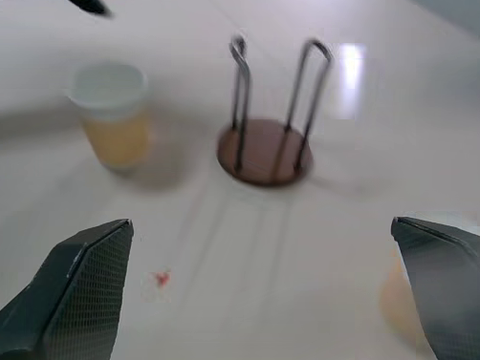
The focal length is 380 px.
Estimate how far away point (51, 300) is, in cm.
6.3
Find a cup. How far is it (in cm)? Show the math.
Pixel: (116, 131)
Opposite edges: (81, 116), (147, 115)
Size in the image = √((147 − 81)² + (116 − 115)²) = 66 px
Physical size ≈ 5.8 cm
Depth = focal length × physical size / size in the image = 380 × 5.8 / 66 = 33.4 cm
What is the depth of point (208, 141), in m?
0.425
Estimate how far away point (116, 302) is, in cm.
8.9
